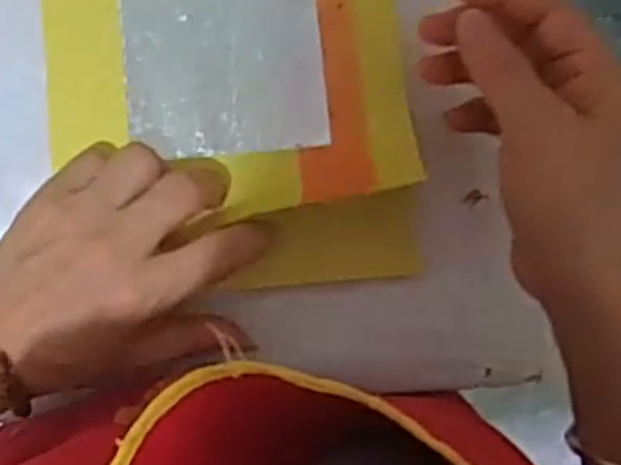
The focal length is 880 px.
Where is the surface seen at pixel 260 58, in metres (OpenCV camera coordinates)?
(-0.024, -0.078, 0.396)

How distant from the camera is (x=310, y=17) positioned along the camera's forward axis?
1.303ft

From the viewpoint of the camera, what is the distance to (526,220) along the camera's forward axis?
33.8cm

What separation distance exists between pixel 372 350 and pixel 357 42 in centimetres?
13.9

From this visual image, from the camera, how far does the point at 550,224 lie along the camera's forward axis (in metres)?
0.333

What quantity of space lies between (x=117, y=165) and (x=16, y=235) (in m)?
0.050

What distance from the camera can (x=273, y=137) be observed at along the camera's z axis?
1.294 feet

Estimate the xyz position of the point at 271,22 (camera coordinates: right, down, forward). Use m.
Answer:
(-0.019, -0.094, 0.397)

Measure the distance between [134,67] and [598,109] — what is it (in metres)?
0.188

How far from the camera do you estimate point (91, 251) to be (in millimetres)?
329

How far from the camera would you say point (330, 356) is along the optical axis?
1.362 feet

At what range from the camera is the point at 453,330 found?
415mm

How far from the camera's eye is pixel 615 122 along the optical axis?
1.084 feet

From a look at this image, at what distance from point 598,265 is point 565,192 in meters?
0.027

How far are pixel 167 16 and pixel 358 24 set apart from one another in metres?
0.086

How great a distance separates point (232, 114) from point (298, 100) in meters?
0.030

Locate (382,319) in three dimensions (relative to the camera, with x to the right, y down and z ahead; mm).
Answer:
(30, 39, 415)

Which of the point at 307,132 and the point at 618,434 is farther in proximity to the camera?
the point at 307,132

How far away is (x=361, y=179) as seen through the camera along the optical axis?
1.288ft
